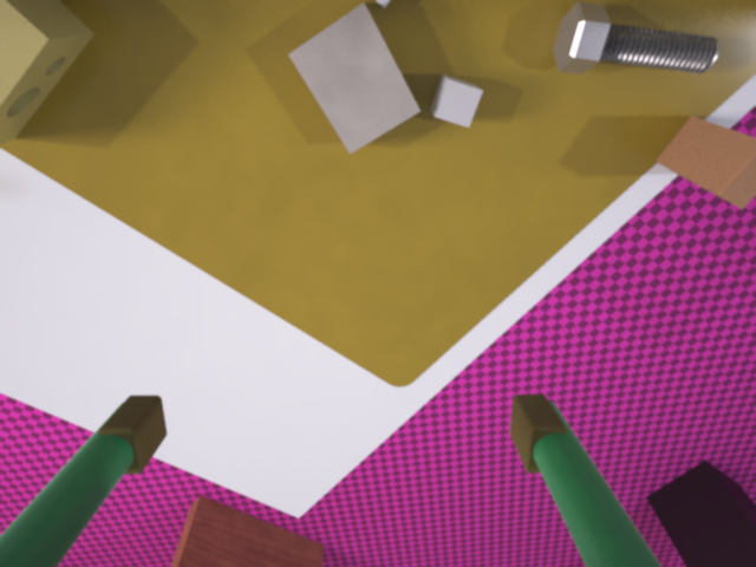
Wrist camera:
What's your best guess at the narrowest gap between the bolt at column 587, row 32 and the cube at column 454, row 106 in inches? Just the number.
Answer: 1.8
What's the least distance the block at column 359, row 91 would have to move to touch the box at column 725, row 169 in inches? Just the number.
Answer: 6.7
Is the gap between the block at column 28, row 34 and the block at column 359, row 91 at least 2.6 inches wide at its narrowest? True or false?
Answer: True.
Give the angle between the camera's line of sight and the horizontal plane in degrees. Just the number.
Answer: 59
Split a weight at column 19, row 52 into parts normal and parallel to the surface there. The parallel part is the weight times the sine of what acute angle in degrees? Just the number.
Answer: 0
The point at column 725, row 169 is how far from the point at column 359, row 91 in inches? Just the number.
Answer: 8.4
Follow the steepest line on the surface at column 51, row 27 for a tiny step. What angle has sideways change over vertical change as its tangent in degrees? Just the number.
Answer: 0
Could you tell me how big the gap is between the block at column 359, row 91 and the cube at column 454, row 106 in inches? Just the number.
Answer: 0.4
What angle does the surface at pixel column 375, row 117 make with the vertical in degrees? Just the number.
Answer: 90
